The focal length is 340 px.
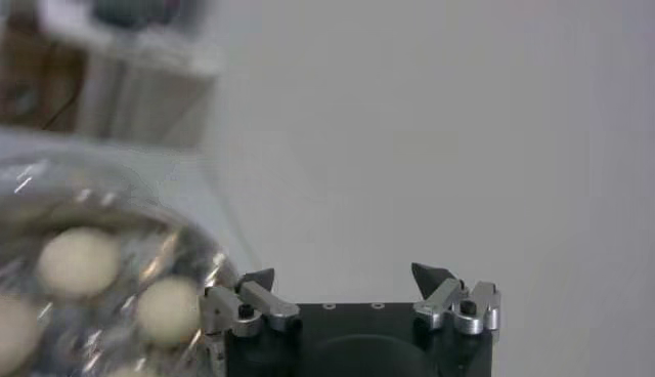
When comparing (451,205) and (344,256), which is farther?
(344,256)

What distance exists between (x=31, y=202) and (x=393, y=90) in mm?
457

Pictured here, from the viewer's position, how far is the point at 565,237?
339mm

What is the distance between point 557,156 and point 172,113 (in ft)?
3.463

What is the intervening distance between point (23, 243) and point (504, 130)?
1.820 feet

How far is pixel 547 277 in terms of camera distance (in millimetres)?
350

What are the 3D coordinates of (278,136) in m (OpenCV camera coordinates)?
(-0.103, -0.116, 0.677)

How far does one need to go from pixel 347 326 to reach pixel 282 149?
1.794 feet

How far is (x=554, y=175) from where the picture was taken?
0.346 m

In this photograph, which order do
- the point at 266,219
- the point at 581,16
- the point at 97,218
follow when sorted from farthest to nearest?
the point at 266,219
the point at 97,218
the point at 581,16

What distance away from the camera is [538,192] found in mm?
356

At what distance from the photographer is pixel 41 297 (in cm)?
34.6

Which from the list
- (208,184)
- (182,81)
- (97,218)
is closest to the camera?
(97,218)

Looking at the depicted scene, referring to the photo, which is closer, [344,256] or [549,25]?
[549,25]

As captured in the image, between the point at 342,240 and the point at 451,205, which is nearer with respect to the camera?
the point at 451,205

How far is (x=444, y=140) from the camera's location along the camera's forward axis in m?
0.428

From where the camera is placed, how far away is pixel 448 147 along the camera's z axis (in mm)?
425

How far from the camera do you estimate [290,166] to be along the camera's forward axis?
0.648 m

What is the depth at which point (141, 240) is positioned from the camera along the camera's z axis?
0.432 m

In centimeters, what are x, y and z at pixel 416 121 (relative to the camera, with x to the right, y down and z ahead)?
(11.6, -9.9, 45.7)

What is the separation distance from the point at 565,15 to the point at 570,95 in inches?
3.33

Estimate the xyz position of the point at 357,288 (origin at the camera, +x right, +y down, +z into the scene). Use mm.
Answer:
(43, 146, 526)

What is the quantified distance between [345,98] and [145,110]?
0.998 m
